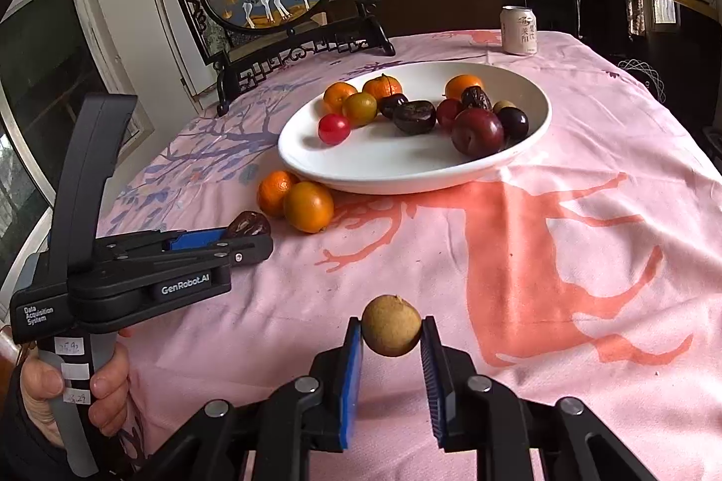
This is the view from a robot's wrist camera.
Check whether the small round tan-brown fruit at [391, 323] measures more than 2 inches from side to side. Nope.
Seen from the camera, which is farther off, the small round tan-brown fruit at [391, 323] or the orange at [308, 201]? The orange.
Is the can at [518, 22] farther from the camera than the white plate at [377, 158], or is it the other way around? The can.
